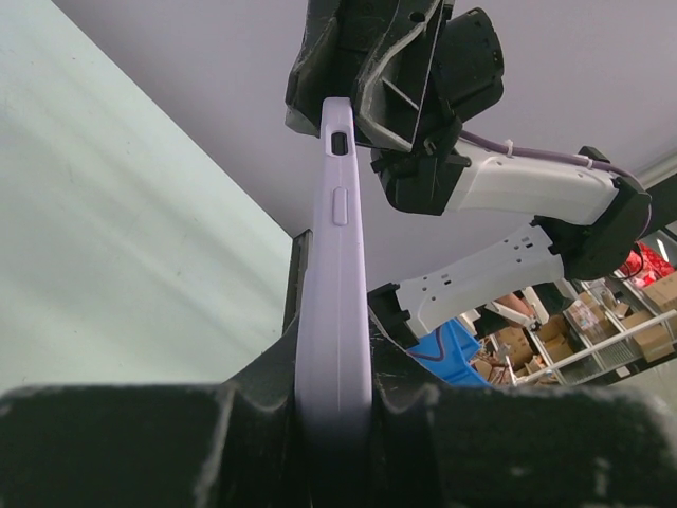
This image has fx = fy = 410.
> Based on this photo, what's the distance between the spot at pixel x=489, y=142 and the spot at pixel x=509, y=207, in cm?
About 6.9 centimeters.
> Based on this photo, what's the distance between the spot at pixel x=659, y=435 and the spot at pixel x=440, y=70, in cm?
About 31.1 centimeters.
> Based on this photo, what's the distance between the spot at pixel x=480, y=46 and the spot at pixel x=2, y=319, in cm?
About 38.5 centimeters.
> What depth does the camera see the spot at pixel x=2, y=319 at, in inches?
Roughly 10.9 inches from the viewpoint.
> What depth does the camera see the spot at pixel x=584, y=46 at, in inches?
Roughly 25.6 inches from the viewpoint.
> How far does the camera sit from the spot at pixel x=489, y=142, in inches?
Somewhere near 15.2 inches.
